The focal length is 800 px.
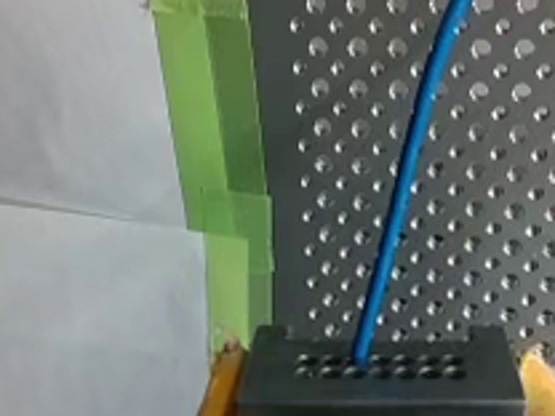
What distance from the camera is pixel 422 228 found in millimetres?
419

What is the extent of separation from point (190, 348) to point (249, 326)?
0.05m

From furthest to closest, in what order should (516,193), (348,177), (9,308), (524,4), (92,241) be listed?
(9,308), (92,241), (348,177), (516,193), (524,4)

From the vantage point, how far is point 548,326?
0.42 metres

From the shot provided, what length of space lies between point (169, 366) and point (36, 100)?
17.7cm

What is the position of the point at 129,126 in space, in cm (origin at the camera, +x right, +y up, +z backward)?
(-7.9, 4.3, -45.3)

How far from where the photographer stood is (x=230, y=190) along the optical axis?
1.468 feet

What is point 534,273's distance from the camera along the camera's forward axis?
0.41m

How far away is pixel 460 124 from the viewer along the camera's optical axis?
0.39 m

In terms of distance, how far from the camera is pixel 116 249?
48.9cm

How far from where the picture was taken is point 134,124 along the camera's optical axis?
1.481 feet

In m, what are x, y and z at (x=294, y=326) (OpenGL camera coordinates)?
(0.010, -0.069, -0.467)

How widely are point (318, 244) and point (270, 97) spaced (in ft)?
0.27

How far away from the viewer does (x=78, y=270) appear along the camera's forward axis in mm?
505

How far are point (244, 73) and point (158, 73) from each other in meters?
0.05

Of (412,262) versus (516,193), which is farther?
(412,262)

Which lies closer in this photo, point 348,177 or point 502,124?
point 502,124

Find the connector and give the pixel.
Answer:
[380, 372]

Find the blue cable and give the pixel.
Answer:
(412, 158)
